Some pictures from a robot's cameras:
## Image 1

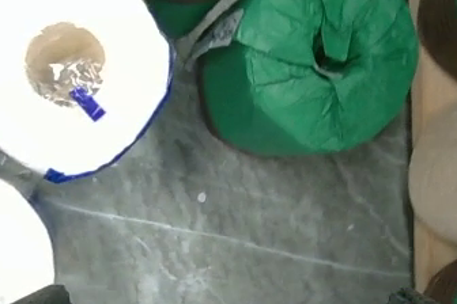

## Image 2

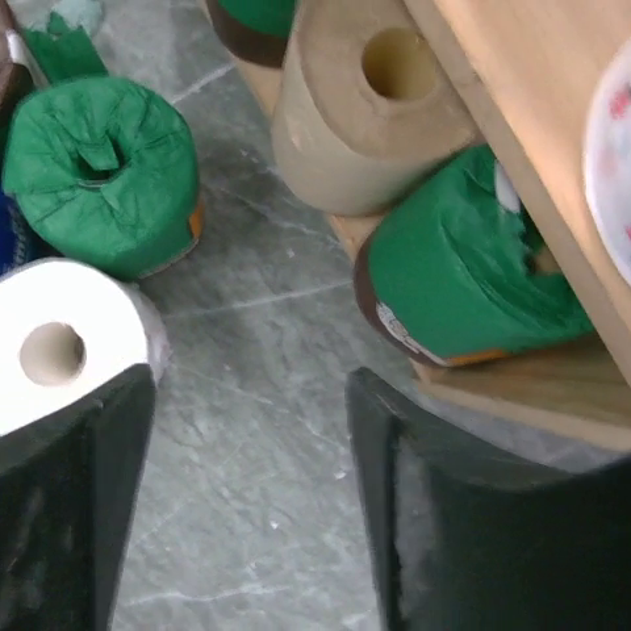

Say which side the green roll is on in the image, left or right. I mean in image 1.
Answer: right
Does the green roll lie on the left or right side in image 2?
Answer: left
